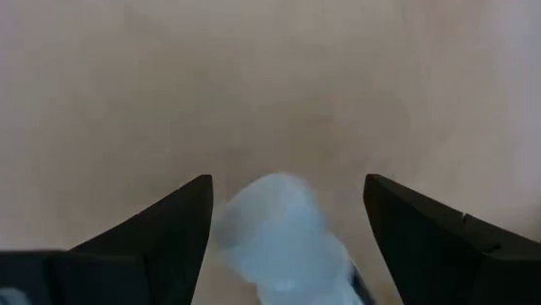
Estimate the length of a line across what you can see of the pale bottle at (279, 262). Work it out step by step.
True size: about 4.1 cm
Edge pixels: (249, 281), (332, 232)
Size in pixels = sqrt((332 - 249)^2 + (281 - 232)^2) = 96 px
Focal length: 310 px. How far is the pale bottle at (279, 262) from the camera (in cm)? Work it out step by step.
Distance = focal length * true size / size in pixels = 310 * 4.1 / 96 = 13.2 cm
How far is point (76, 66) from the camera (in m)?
0.10
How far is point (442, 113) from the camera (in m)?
0.14
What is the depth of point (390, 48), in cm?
12.6
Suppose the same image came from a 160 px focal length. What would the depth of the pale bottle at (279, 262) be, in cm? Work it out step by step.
Distance = focal length * true size / size in pixels = 160 * 4.1 / 96 = 6.8 cm
